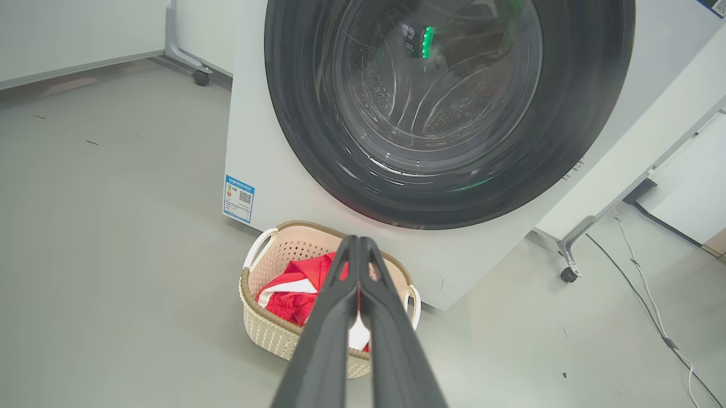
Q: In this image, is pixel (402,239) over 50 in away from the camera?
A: no
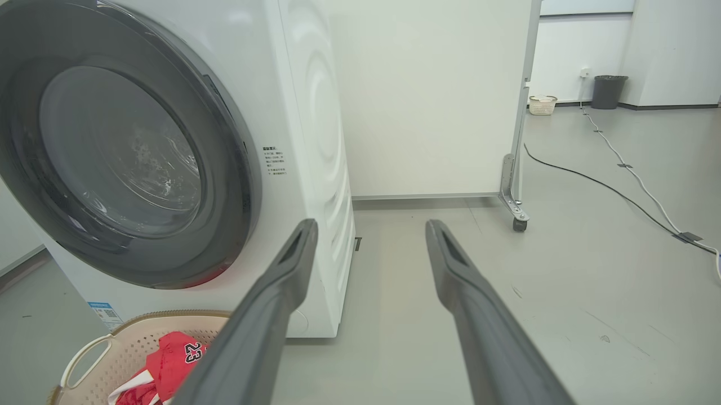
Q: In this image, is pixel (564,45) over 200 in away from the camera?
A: no
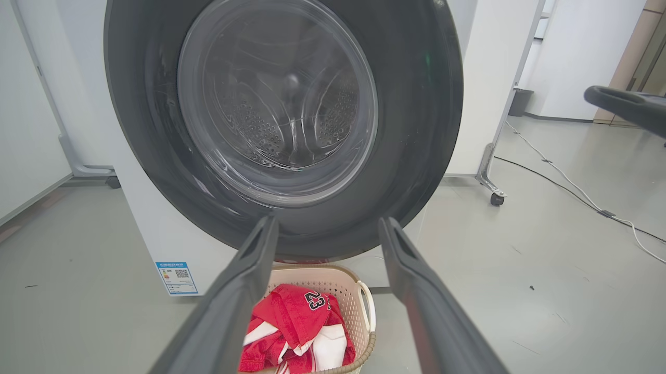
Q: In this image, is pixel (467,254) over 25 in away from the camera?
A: yes
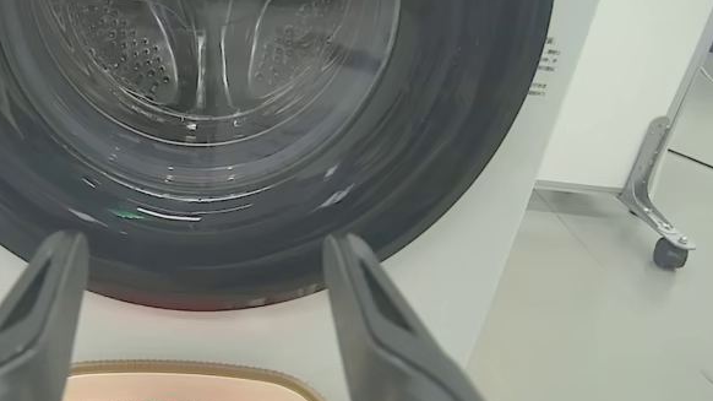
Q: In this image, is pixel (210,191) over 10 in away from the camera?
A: yes
